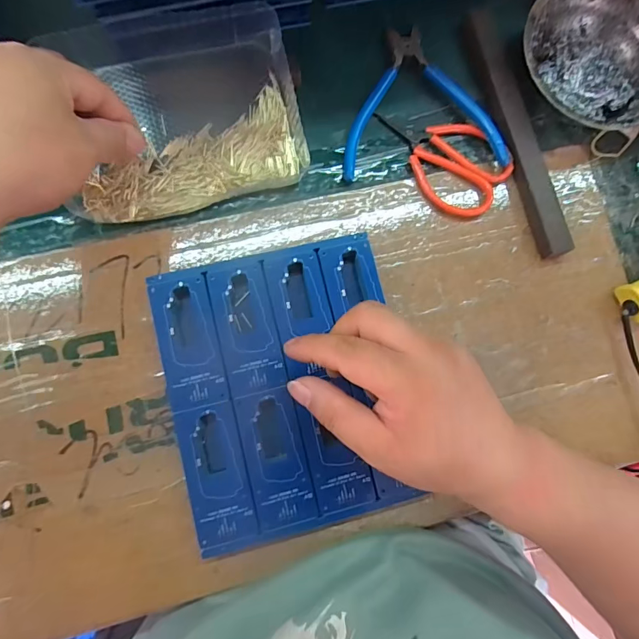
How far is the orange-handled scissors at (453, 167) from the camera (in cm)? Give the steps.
Opposite edges: (375, 114), (479, 217)
Actual size parallel to the image plane: about 11.8 cm
Size in the image = sqrt((479 - 375)^2 + (217 - 114)^2) = 146 px
Focal length: about 430 px
Depth = focal length * actual size / size in the image = 430 * 11.8 / 146 = 34.8 cm
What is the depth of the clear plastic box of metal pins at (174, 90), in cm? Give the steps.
Opposite edges: (64, 206), (310, 154)
Actual size parallel to the image plane: about 18.7 cm
Size in the image = sqrt((310 - 64)^2 + (206 - 154)^2) = 251 px
Depth = focal length * actual size / size in the image = 430 * 18.7 / 251 = 32.0 cm
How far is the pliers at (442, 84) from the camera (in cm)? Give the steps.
Opposite edges: (343, 157), (510, 157)
Actual size parallel to the image plane: about 13.6 cm
Size in the image = 510 - 343 = 167 px
Depth = focal length * actual size / size in the image = 430 * 13.6 / 167 = 35.0 cm
